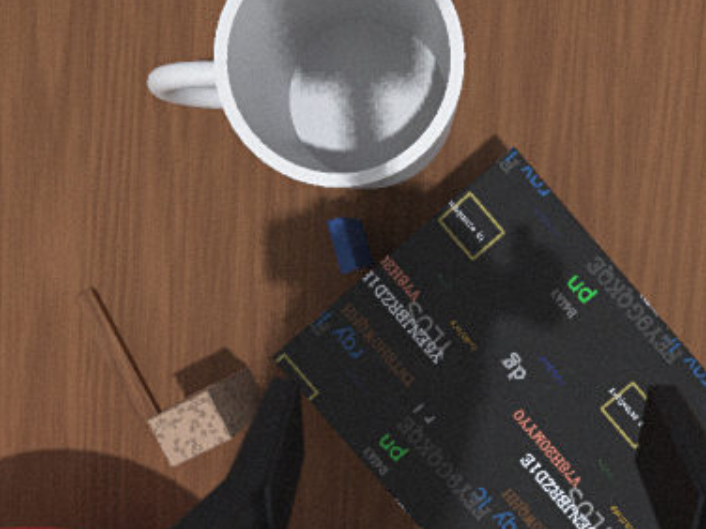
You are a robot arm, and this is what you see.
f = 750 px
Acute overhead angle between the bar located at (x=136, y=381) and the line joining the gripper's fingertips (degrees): 62
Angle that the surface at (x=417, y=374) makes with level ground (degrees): 0
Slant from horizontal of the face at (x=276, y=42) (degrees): 87
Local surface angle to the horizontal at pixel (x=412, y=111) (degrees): 0
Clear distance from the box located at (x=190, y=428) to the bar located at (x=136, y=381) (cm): 2
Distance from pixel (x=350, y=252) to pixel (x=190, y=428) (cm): 10
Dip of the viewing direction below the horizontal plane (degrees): 81
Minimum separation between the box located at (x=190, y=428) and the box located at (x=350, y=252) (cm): 8
